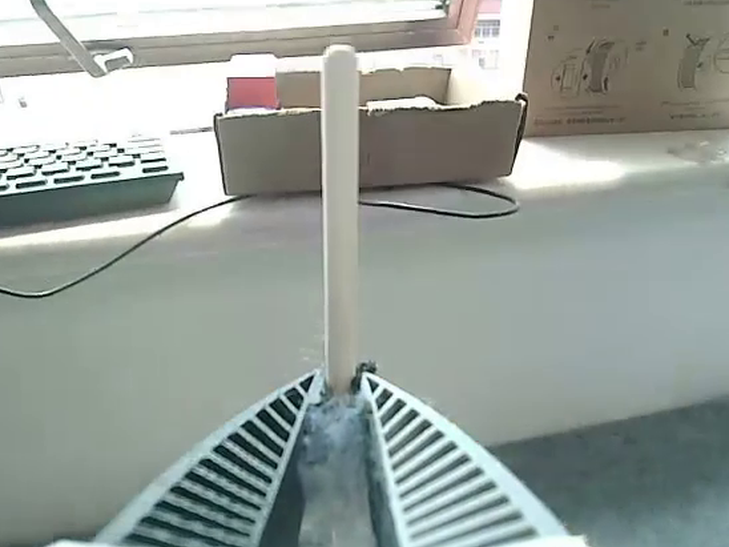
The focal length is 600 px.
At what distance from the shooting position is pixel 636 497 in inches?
19.80

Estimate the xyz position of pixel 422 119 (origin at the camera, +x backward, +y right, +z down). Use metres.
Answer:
(-0.365, 0.035, -0.092)

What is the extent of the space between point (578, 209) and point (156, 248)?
29.6cm

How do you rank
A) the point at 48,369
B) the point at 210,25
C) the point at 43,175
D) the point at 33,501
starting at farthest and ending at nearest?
the point at 210,25
the point at 33,501
the point at 48,369
the point at 43,175

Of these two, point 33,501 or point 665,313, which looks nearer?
point 33,501

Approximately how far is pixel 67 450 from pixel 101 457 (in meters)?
0.025

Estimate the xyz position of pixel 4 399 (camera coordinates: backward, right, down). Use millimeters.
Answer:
(-413, -252, 88)

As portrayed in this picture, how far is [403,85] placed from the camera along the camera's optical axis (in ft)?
1.568

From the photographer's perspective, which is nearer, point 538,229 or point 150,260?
point 150,260

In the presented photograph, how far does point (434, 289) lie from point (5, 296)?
0.955 ft

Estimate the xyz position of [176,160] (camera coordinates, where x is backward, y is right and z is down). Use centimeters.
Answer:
(-37.8, -11.9, -7.1)

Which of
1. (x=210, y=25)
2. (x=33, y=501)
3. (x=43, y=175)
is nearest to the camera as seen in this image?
(x=43, y=175)

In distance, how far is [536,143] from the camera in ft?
1.537

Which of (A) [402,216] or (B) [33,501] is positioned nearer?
(A) [402,216]

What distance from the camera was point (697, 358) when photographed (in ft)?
1.848

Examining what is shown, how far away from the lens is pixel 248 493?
96 mm

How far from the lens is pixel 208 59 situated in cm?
71.7

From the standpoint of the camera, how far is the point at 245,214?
36.3 cm

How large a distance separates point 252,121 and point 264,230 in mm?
65

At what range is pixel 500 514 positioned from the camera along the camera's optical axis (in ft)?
0.289

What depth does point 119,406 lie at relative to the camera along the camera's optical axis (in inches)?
17.24

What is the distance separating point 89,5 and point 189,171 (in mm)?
427

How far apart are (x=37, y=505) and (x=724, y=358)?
0.613 meters
